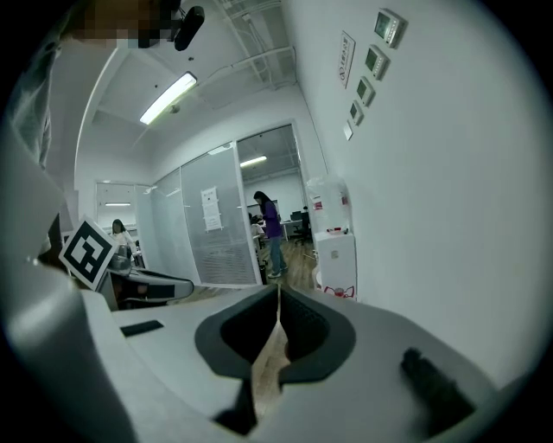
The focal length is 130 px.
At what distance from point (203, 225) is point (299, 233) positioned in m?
2.97

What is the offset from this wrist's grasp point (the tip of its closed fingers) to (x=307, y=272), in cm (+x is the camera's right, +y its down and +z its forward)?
(46.1, 83.9, 207.5)

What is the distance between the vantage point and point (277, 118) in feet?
5.36

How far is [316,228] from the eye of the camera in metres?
1.63

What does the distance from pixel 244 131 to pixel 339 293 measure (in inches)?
91.46

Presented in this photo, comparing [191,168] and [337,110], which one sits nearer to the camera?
[337,110]

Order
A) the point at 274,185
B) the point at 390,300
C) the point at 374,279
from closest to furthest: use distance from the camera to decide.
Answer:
the point at 390,300 < the point at 374,279 < the point at 274,185

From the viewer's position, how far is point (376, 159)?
1.410 ft

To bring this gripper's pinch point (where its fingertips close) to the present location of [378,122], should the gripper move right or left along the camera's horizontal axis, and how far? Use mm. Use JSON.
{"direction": "right", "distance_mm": 350}

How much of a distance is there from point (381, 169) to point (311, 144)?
1.35 meters

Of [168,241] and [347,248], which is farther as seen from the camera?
[168,241]

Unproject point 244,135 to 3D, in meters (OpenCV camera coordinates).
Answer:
(-0.554, -1.325, 1.755)

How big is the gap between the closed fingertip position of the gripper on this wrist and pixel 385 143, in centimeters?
54.3

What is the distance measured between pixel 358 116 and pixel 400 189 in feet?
1.21

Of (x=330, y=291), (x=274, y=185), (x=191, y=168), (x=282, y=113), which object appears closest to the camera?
(x=330, y=291)

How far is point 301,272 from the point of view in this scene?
2239 mm

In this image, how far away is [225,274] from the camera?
80.50 inches

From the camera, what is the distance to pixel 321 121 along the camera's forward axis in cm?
104.5

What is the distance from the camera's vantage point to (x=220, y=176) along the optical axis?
1.89 meters

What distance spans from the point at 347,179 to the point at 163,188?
3334 millimetres

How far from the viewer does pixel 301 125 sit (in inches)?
61.69

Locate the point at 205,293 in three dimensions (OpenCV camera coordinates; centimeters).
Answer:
(-128.5, 121.5, 187.3)

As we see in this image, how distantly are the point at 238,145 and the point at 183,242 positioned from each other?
2.10m

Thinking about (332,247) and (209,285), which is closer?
(332,247)

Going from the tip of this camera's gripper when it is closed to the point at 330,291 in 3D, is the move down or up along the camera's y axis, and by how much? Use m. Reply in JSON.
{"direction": "down", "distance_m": 0.441}

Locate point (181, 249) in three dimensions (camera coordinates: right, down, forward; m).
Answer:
(-2.021, 0.558, 2.239)

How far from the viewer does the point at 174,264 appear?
7.705 ft
